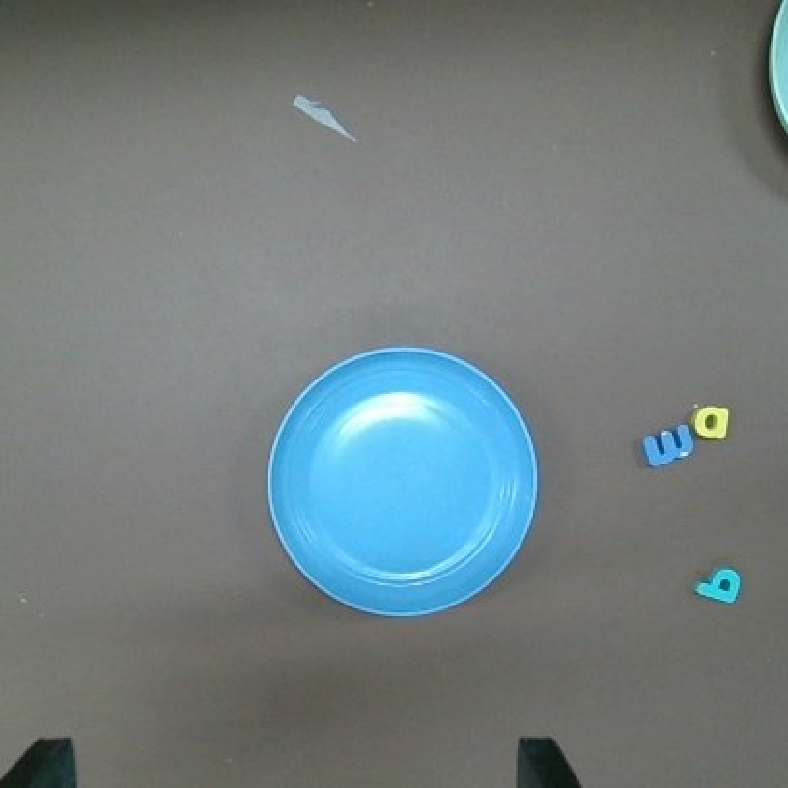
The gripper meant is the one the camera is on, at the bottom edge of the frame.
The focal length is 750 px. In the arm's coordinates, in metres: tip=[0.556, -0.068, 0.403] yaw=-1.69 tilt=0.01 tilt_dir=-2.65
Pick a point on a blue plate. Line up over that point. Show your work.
Blue plate: pixel (402, 474)
Where the gripper would land: (329, 502)
Gap right in the image ≈ 0.055 m
Gap up in the image ≈ 0.021 m
Image right, in the arm's axes = (cos(yaw), sin(yaw)) = (cos(-1.69), sin(-1.69)) = (-0.119, -0.993)
Image up, in the arm's axes = (-sin(yaw), cos(yaw)) = (0.993, -0.119)
Move = gap right · image right + gap up · image up = 0.055 · (-0.119, -0.993) + 0.021 · (0.993, -0.119) = (0.014, -0.057) m
New position = tip + move = (0.556, -0.068) + (0.014, -0.057) = (0.570, -0.125) m
Length of the move = √(0.014² + (-0.057)²) = 0.059 m
Lined up before the move (within 0.02 m)? 0.059 ≥ 0.02, so no
